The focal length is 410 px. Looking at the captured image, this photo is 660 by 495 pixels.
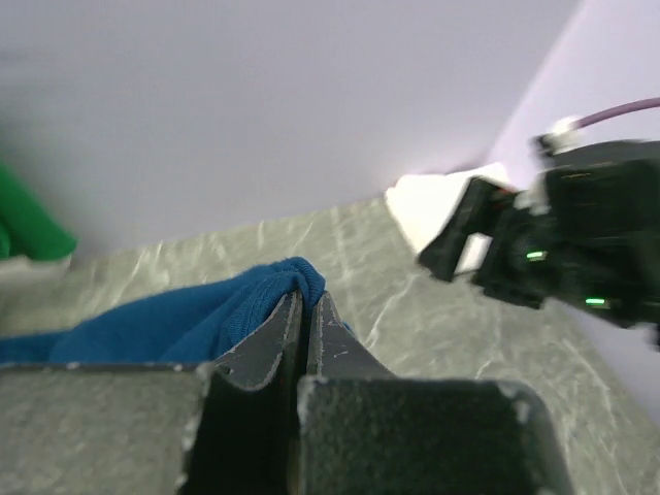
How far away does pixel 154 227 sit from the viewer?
66.4cm

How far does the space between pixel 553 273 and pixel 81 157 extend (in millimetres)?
551

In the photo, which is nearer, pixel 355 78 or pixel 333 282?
pixel 355 78

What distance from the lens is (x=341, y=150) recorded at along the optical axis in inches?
27.25

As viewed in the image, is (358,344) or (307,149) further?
(307,149)

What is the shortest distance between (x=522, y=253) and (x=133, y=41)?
0.448 m

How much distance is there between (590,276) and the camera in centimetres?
27.0

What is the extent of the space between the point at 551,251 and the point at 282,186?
1.596 feet

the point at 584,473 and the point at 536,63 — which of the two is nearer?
the point at 584,473

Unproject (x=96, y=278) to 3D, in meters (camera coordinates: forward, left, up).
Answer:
(0.631, 0.366, -0.045)

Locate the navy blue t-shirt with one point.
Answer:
[176, 321]

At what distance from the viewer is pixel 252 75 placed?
51.9cm

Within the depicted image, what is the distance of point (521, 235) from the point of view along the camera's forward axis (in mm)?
336

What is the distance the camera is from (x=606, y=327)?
2.306 ft

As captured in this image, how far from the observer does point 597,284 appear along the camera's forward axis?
26.5cm

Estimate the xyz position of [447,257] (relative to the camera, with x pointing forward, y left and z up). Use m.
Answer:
(0.372, -0.109, -0.007)

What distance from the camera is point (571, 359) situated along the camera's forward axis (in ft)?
2.269

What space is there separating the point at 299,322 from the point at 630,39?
0.728 meters
